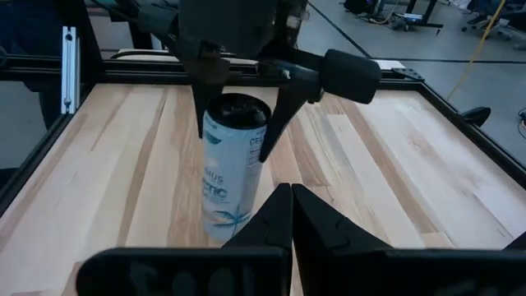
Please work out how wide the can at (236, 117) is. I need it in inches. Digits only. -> 2.0
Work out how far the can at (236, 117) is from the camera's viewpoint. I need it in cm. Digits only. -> 20.8
